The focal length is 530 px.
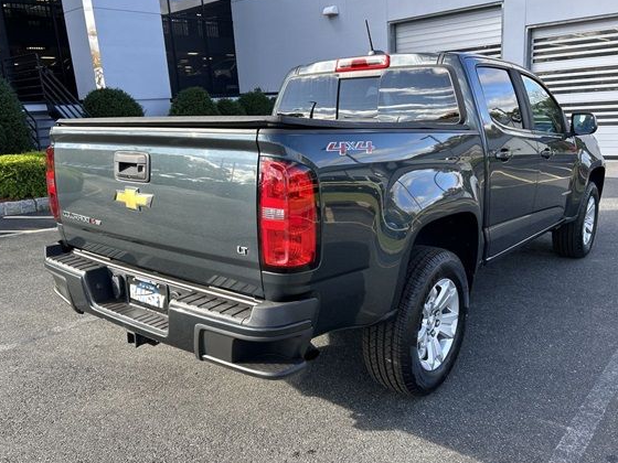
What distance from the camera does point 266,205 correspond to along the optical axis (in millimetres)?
2224

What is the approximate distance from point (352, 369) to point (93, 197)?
188 centimetres

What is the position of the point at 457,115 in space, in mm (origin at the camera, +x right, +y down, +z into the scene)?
(970, -761, 3489)

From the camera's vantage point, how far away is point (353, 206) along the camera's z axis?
242 cm

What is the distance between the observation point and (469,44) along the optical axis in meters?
14.4

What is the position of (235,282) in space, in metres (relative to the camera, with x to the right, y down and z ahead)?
(-0.33, 0.23, 2.41)

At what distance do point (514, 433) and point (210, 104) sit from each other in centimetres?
1251

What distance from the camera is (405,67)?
3653 mm

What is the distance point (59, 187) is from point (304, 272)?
185 cm

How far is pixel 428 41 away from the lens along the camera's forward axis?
1517 cm

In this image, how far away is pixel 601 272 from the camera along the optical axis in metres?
5.10

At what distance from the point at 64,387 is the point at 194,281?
134 centimetres

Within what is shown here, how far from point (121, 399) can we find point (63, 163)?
1.44 meters

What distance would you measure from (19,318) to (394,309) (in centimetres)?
323

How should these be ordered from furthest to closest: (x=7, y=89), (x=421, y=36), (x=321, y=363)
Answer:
(x=421, y=36), (x=7, y=89), (x=321, y=363)

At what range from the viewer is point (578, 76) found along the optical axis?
42.0 feet

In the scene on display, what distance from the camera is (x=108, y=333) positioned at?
3992 mm

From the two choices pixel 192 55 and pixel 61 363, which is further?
pixel 192 55

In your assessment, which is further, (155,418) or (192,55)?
(192,55)

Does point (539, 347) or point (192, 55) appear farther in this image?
point (192, 55)

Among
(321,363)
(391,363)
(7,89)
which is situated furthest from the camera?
(7,89)

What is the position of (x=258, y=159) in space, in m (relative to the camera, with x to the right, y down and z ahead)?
(-0.21, -0.30, 2.23)

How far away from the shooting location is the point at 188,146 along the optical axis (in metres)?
2.46
